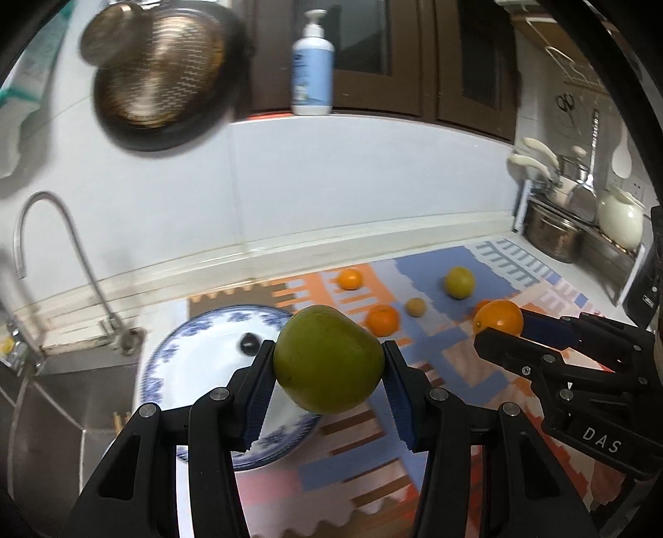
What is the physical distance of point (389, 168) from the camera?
0.393 meters

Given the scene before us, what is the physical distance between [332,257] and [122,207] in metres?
0.355

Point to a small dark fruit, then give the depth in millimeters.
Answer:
[248,343], 264 millimeters

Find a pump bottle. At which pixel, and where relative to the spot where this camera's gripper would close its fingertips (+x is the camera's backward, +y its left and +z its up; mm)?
(313, 66), offset (-134, 21, 338)

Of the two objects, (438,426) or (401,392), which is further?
(401,392)

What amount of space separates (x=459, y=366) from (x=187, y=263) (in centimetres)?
40.7

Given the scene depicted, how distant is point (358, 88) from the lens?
1.164 feet

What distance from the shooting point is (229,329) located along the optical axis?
0.301 metres

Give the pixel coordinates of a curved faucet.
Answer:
(81, 252)

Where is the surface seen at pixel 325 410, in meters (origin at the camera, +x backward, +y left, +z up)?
(-0.102, 0.001, -0.057)

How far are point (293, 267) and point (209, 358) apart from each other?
205 millimetres

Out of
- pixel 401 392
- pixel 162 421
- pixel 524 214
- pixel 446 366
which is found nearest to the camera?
pixel 162 421

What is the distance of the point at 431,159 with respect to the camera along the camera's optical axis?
0.408m

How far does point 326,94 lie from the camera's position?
0.302 metres

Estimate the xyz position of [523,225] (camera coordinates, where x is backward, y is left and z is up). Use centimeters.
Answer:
(-56.3, -56.5, 16.0)

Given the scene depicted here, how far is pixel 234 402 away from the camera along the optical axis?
73 mm

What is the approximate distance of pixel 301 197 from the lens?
1.220 feet

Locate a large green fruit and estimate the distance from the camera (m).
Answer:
(328, 359), 0.096 m

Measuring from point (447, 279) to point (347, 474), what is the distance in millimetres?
292

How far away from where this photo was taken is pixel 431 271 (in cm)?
41.7

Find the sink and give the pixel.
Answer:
(54, 397)

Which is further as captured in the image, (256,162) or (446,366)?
(256,162)

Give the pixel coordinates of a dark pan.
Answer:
[165, 78]
